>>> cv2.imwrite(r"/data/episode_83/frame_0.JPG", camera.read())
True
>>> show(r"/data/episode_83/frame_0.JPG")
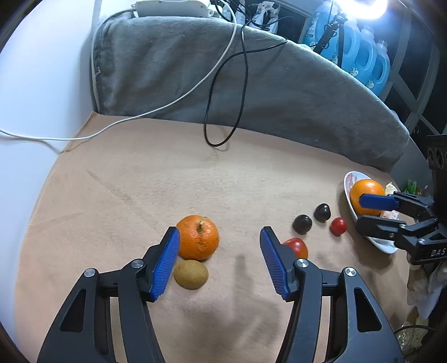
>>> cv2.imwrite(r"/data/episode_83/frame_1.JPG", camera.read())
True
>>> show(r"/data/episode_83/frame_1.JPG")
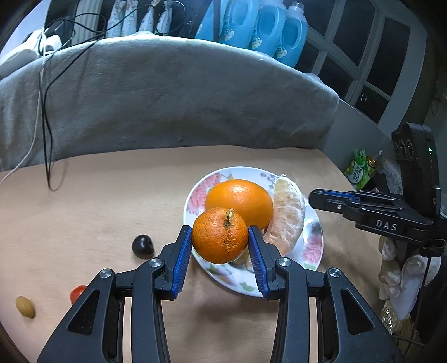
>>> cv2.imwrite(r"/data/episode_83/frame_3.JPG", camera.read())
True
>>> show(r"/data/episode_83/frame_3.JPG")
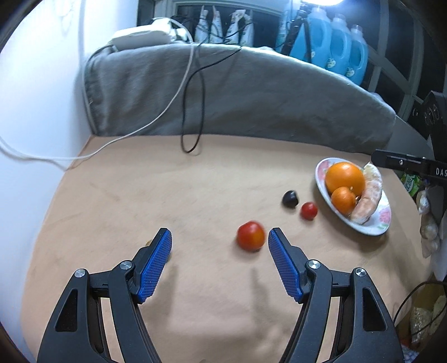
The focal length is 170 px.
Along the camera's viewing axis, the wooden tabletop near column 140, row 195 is 22 centimeters out.
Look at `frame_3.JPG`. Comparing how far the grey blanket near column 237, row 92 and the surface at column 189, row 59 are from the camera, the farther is the grey blanket near column 237, row 92.
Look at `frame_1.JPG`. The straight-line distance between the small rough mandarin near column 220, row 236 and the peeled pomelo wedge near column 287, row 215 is 9 centimeters.
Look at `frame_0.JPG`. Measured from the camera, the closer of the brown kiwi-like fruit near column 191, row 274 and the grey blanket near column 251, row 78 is the brown kiwi-like fruit.
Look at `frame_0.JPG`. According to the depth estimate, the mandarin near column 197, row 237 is 13 centimeters from the camera.
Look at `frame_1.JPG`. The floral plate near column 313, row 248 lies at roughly 18 centimeters from the camera.
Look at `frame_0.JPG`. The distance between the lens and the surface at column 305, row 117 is 29 centimeters.
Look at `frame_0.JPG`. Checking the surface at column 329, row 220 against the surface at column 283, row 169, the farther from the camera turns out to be the surface at column 283, row 169.
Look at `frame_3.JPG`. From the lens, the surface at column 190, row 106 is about 31 centimeters away.
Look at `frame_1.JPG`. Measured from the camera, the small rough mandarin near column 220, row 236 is 10 centimeters away.
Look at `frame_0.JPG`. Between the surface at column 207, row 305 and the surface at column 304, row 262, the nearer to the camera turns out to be the surface at column 304, row 262.
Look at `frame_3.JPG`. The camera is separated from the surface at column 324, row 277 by 6 centimeters.
